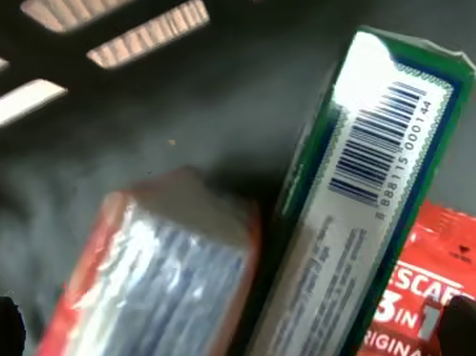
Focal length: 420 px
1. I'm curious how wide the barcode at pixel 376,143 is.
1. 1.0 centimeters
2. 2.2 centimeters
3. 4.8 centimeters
1. 1.0 centimeters
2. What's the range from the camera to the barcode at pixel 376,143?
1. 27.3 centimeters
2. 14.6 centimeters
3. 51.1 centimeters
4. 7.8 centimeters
4. 7.8 centimeters
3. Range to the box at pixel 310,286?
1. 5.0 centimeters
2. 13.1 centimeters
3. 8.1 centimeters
3. 8.1 centimeters
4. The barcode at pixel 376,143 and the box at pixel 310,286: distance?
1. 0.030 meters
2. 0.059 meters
1. 0.030 meters
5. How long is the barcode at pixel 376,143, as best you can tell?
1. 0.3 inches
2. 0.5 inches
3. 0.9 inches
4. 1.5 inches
3. 0.9 inches
